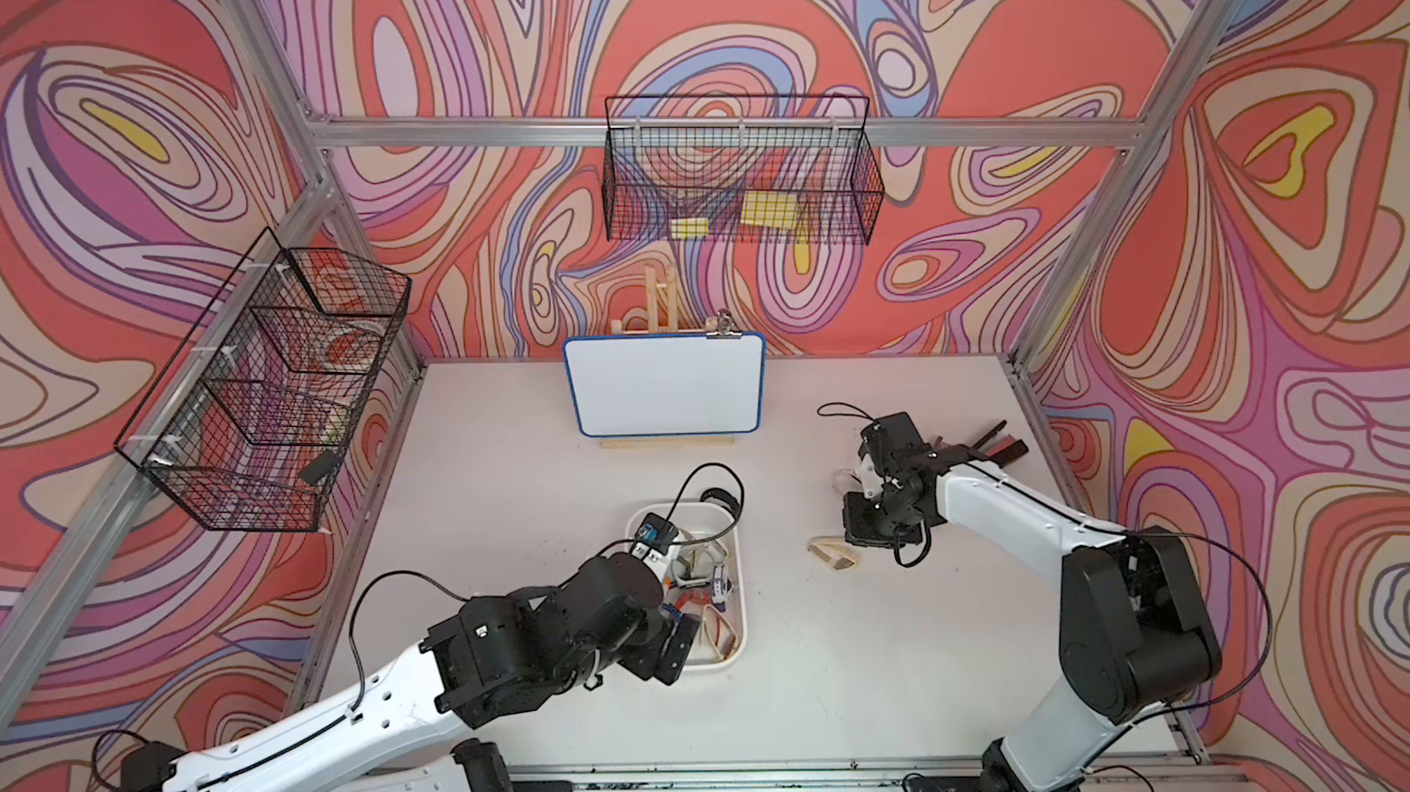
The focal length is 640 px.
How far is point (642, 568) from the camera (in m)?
0.542
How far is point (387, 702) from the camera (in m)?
0.444
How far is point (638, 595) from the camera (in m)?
0.505
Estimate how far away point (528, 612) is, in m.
0.523
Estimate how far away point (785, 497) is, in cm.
102.1
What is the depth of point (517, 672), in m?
0.466
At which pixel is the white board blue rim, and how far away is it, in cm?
(642, 383), 98.5 cm
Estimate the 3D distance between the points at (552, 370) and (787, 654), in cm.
53.3
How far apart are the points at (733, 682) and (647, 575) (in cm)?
39.4
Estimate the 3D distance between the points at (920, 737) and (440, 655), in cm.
63.2
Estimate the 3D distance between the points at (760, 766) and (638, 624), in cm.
41.3
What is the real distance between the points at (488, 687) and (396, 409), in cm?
89.0
